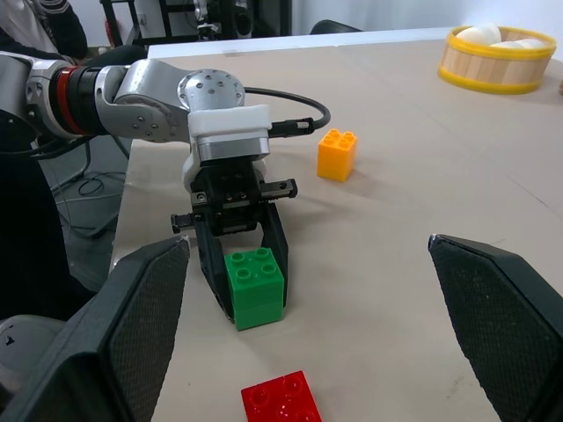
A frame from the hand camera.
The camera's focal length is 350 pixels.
**what depth is the spot at (x=122, y=207) at
No need to be exact. Spell it out.**
Three hundred fifteen millimetres

**I'd like the distance from the camera to the spot at (x=352, y=319). No need to be exact. Spell it out.**
Two hundred twenty millimetres

**how far away is the spot at (x=367, y=341) from the camera in this shot
No need to be exact. Spell it out.**
Two hundred nine millimetres

**Determine the additional camera distance of the spot at (x=216, y=387) over the spot at (x=522, y=355). No need to be exact. Spell it out.**
One hundred twenty-five millimetres

